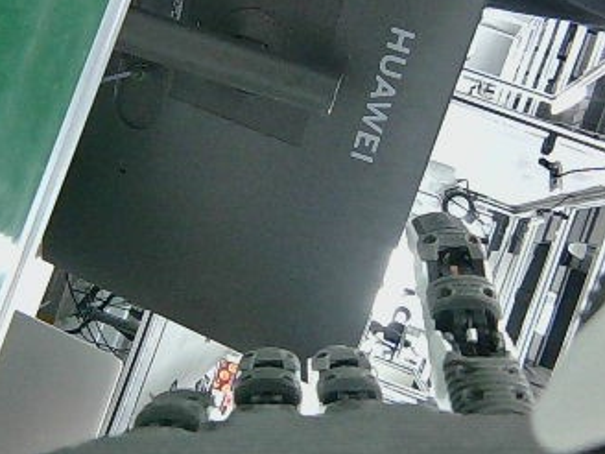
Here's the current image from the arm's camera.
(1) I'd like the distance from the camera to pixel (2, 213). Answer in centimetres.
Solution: 25 cm
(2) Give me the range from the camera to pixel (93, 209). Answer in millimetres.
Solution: 747 mm
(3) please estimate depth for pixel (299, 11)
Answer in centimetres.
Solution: 65 cm
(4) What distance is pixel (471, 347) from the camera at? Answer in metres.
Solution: 0.19 m
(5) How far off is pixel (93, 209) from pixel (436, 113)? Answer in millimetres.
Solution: 310 mm
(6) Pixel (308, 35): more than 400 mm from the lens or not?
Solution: Yes
